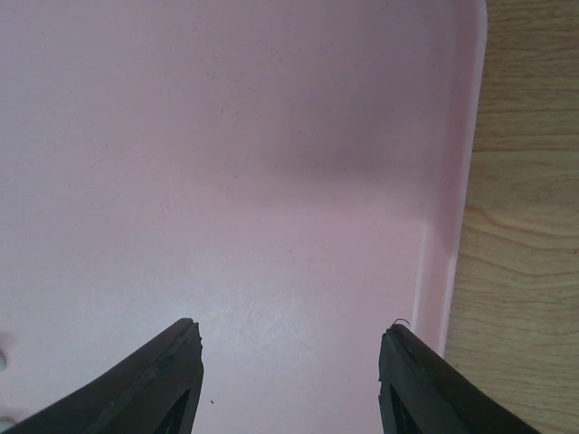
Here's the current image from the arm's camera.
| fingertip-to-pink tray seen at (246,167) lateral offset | left by 0.7 inches |
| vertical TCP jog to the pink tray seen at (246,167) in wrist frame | up by 1.2 inches |
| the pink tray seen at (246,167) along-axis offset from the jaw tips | 2.1 inches |
